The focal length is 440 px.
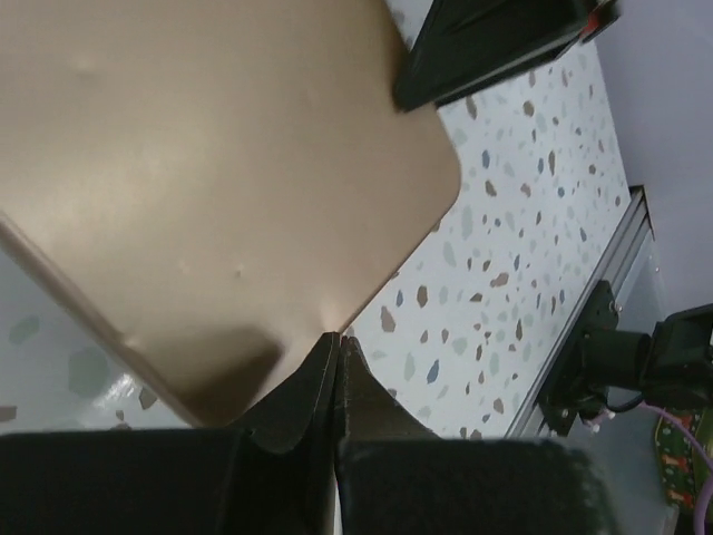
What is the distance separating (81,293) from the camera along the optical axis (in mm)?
123

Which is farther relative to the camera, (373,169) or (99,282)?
(373,169)

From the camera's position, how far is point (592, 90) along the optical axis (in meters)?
0.527

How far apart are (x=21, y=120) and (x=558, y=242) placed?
469 millimetres

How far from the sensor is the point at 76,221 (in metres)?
0.122

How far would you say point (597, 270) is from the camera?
540 mm

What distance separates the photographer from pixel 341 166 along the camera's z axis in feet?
0.610

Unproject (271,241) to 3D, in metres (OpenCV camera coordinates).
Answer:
(-0.035, -0.011, 0.163)

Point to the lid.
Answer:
(212, 167)

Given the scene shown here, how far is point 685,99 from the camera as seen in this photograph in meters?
0.539

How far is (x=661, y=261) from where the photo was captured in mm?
686

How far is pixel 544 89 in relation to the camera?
44.6 cm

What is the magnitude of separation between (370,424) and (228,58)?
13.8 centimetres

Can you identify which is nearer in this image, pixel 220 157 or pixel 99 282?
pixel 99 282

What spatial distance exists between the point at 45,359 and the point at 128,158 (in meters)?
0.099

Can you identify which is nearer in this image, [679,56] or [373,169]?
[373,169]

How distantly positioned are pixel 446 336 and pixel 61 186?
0.279 m

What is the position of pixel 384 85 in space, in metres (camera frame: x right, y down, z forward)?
(0.010, -0.088, 0.204)
